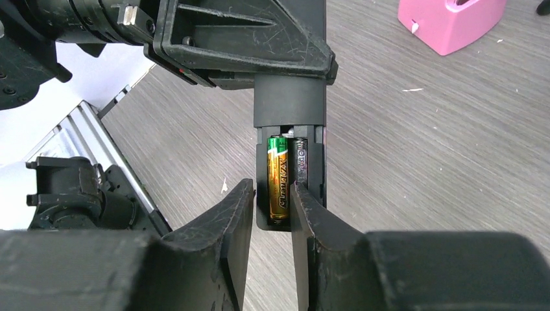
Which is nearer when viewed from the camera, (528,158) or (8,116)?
(528,158)

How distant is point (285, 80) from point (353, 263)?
0.372 feet

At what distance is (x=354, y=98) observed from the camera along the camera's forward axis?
39.5cm

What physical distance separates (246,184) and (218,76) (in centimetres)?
7.4

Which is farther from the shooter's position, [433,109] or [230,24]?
[433,109]

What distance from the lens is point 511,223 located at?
0.287 metres

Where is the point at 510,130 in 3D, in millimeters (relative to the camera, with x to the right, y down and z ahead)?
(268, -30, 318)

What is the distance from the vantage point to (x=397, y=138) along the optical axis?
355 mm

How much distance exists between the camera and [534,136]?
30.9 centimetres

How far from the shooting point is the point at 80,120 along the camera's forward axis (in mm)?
572

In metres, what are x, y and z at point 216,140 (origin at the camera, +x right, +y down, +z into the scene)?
(-0.095, -0.026, 0.445)

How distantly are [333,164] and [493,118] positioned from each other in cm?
19.4

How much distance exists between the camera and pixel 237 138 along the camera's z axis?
434mm

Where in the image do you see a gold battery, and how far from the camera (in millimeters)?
[277, 184], 142 millimeters

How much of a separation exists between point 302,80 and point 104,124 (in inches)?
21.13

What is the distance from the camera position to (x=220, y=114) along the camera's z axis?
0.462 metres

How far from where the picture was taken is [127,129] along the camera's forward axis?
0.519 meters

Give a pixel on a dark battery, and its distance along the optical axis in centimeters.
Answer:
(301, 162), 14.1 centimeters

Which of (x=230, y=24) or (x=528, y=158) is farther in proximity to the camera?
(x=528, y=158)
